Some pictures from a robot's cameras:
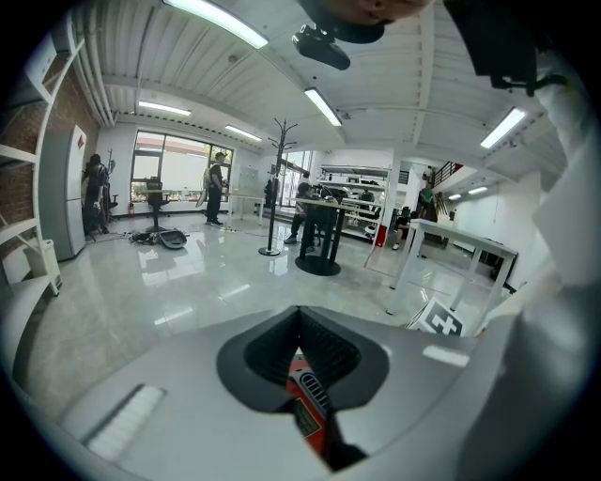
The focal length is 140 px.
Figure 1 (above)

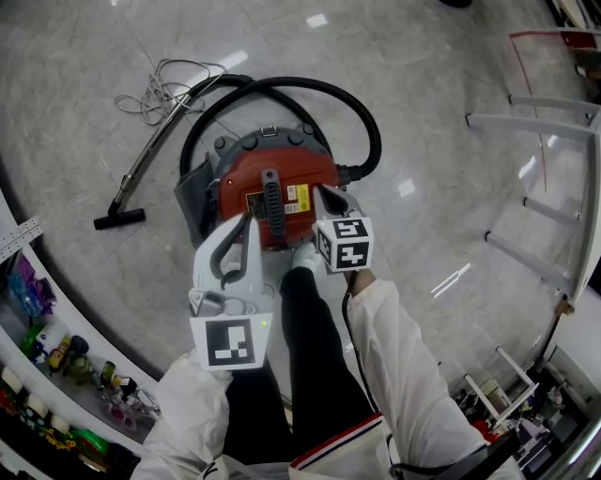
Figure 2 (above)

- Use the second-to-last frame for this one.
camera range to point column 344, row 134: 3.13m
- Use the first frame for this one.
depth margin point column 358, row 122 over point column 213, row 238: 0.48m
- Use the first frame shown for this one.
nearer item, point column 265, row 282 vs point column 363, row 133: point column 265, row 282
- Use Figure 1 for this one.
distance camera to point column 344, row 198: 3.40m
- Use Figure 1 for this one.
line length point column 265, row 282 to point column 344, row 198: 3.02m
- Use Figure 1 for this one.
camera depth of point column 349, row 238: 3.48m
